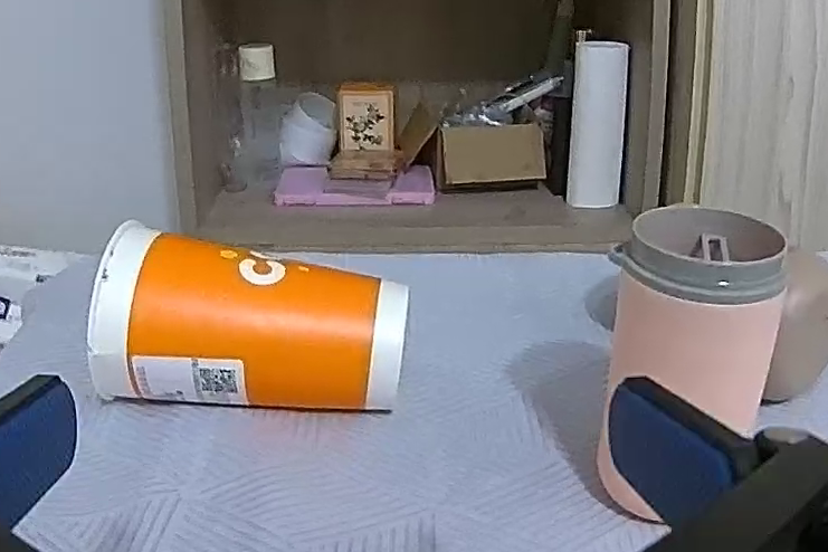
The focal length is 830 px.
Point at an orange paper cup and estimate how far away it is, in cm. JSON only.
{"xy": [251, 333], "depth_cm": 35.6}
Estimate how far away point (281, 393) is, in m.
0.364
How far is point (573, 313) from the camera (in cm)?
47.2
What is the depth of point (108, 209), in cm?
123.6
